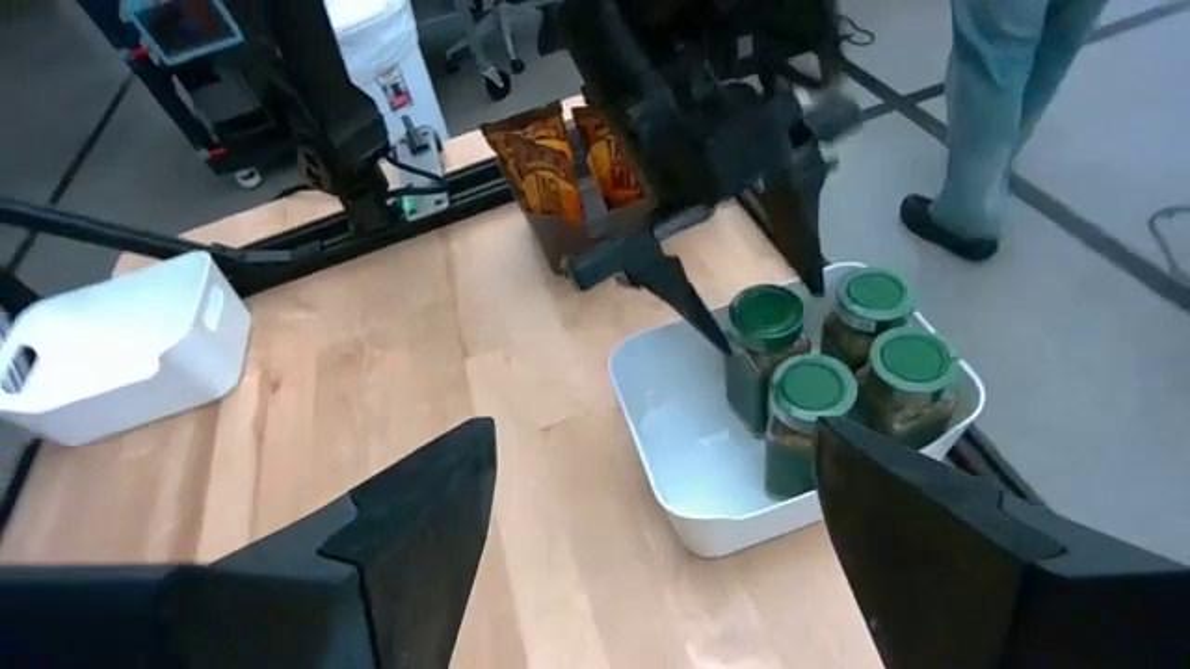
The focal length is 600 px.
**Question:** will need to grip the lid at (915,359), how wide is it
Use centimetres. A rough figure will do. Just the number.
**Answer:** 4

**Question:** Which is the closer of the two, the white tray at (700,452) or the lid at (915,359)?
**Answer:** lid

